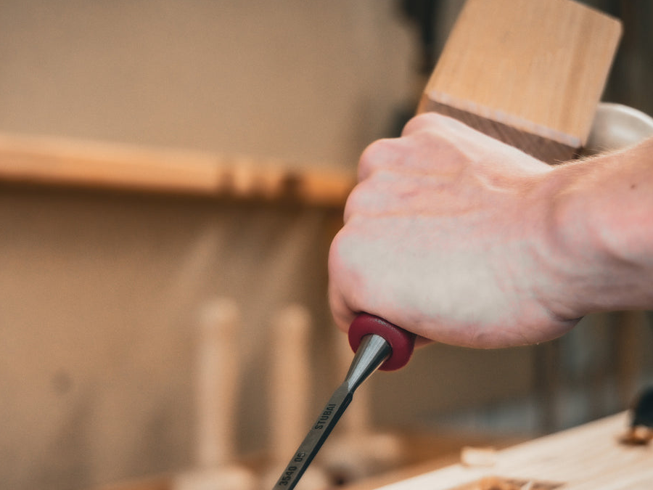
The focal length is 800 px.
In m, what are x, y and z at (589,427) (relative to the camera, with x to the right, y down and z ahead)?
(0.19, 0.13, 0.59)

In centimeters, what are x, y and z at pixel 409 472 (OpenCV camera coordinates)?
(12, 33, 115)

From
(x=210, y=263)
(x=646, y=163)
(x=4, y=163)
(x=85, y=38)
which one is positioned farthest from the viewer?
(x=210, y=263)

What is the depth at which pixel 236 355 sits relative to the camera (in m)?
1.17

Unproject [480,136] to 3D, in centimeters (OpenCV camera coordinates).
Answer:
(8, -5, 40)

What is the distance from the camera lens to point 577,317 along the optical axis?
0.33m

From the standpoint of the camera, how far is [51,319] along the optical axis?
94cm

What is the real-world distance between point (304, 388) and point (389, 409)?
33cm

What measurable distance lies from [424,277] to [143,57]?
0.80 meters

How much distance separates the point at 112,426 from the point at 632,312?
1.23 meters

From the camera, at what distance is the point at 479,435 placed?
1.39 metres

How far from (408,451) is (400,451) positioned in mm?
16

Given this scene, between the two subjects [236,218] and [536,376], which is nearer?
[236,218]

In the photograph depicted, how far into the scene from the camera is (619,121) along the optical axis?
45 cm

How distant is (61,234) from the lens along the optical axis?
0.95 m

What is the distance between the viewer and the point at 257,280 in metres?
1.22

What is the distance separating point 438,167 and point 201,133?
0.79m

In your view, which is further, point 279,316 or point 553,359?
point 553,359

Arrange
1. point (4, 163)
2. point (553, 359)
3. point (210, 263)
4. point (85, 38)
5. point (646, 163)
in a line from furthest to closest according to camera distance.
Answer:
1. point (553, 359)
2. point (210, 263)
3. point (85, 38)
4. point (4, 163)
5. point (646, 163)

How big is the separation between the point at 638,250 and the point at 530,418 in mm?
1535

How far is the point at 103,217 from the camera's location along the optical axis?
39.2 inches

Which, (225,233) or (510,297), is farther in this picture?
(225,233)

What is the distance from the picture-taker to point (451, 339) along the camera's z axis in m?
0.34
